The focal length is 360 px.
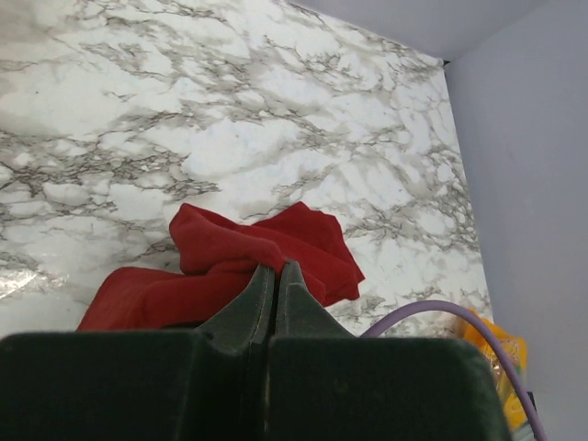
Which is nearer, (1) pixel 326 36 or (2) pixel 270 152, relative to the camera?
(2) pixel 270 152

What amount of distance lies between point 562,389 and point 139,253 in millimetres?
782

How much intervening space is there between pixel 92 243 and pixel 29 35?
8.95 inches

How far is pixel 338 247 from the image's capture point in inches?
19.78

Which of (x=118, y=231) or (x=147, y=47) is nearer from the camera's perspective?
(x=118, y=231)

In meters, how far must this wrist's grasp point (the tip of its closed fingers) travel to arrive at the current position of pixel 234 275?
0.045

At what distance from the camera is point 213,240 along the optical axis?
201 mm

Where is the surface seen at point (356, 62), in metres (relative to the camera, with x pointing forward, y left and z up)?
(0.646, -0.109, 0.292)

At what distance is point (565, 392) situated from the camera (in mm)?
668

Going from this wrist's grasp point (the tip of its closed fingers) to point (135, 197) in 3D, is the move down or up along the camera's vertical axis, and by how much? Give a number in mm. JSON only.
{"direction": "up", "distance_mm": 50}

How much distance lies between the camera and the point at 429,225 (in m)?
0.665

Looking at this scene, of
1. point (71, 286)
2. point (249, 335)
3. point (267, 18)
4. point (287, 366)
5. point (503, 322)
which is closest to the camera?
point (287, 366)

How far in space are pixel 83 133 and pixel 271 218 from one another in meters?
0.237

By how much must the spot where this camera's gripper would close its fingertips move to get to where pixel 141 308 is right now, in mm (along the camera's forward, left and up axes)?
(48, 79, -27)

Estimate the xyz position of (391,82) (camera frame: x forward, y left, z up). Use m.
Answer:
(0.691, -0.184, 0.275)

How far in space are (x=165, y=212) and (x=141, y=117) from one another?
0.116m

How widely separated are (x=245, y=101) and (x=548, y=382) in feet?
2.495

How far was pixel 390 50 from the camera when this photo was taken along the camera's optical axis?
709 mm

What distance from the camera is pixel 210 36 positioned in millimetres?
491

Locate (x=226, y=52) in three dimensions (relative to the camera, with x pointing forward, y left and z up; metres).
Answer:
(0.499, 0.098, 0.240)

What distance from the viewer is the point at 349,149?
59.1cm

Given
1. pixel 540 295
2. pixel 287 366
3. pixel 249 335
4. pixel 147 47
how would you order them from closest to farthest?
pixel 287 366 < pixel 249 335 < pixel 147 47 < pixel 540 295

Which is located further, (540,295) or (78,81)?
(540,295)

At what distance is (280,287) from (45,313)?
0.324 m

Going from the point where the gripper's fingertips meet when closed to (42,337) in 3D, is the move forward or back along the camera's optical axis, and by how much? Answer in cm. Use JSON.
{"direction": "back", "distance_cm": 11.5}

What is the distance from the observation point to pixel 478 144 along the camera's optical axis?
789mm

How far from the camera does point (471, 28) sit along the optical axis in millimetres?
727
